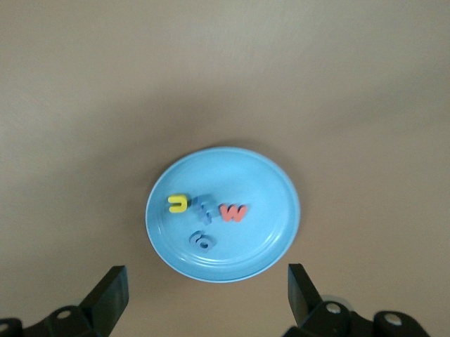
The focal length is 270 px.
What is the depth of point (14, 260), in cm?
38.2
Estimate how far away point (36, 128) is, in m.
0.32
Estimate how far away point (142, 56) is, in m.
0.30
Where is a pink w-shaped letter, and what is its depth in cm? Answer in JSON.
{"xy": [230, 213], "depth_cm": 36.4}
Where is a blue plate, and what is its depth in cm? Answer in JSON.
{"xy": [209, 248], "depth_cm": 38.0}
